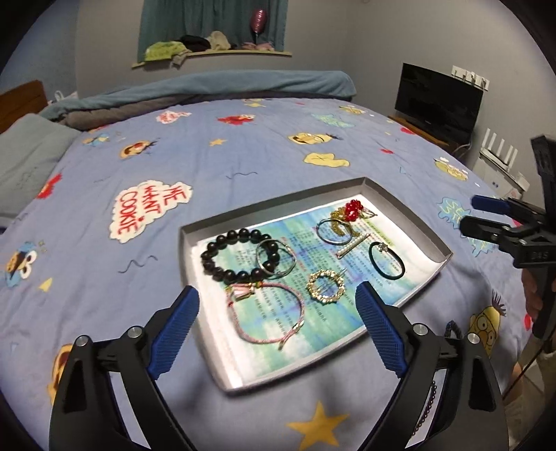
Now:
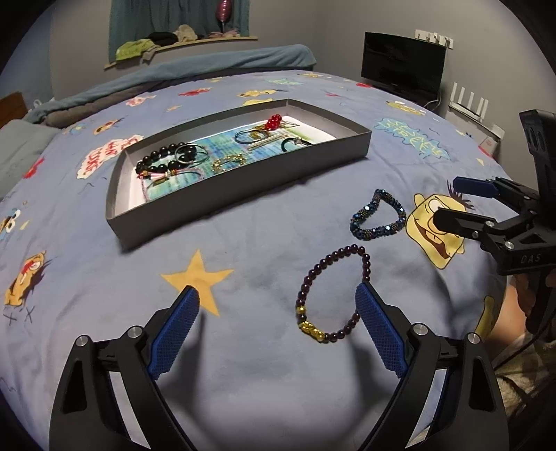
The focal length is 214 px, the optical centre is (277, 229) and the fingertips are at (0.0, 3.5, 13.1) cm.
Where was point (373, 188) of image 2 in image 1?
[447, 320]
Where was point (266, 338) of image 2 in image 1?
out of view
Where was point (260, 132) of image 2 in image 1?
[341, 224]
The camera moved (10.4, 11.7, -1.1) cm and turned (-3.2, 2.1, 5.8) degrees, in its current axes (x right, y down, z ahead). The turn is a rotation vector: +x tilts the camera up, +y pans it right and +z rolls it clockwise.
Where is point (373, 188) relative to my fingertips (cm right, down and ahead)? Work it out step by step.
Match in image 1: (447, 320)
Lens distortion: too large to triangulate
Depth ≈ 20.2 cm
Right of the camera ≈ 9.8 cm
Down from the camera ≈ -4.2 cm
From the fingertips = (right, down, depth) - fingertips = (9.8, -4.2, 20.2) - (0.0, 3.5, 13.1) = (9.8, -7.7, 7.1) cm
Between the fingers? no
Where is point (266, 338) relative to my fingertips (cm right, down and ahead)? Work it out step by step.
Match in image 1: out of view, so can't triangulate
Depth ≈ 12.0 cm
Right of the camera ≈ -0.7 cm
Down from the camera ≈ 6.7 cm
From the fingertips = (right, down, depth) - fingertips = (-0.7, 6.7, 12.0) - (0.0, 3.5, 13.1) = (-0.7, 3.2, -1.1) cm
Between the fingers? no
